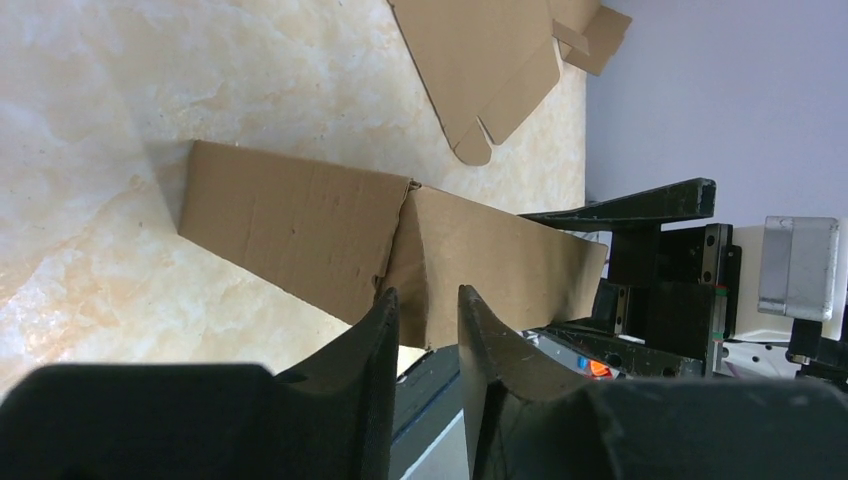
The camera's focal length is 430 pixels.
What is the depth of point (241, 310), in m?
0.312
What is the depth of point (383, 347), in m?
0.098
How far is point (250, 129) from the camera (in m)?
0.296
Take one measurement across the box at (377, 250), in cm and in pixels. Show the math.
True size ≈ 25.6 cm
Edges: (187, 184), (571, 318)
Apparent size = √((571 − 187)² + (318 − 184)²) = 407 px
